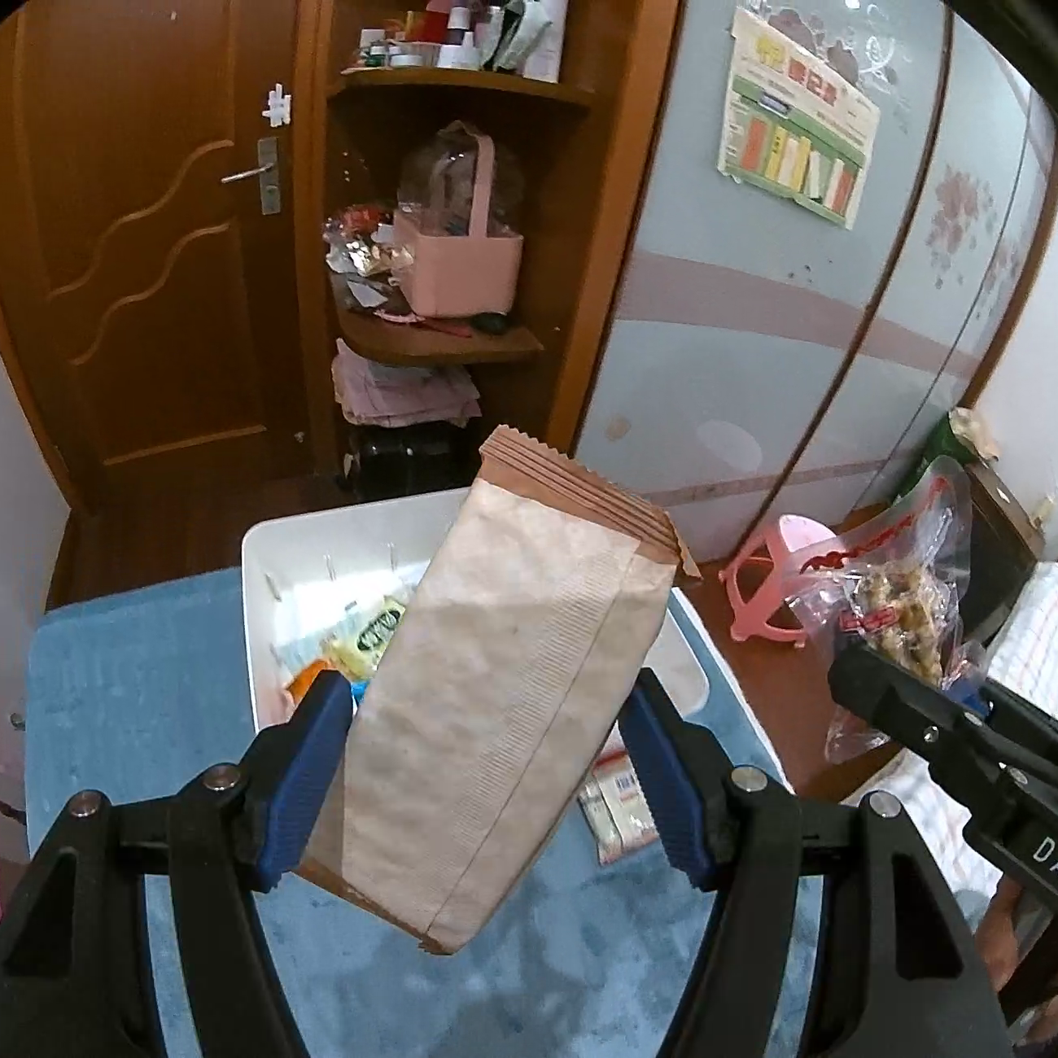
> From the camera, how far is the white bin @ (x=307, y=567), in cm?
43.5 centimetres
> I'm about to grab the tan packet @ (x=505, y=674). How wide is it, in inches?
2.1 inches
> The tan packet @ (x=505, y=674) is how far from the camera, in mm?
106 millimetres
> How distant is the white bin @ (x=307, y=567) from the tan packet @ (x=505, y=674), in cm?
36.6 centimetres
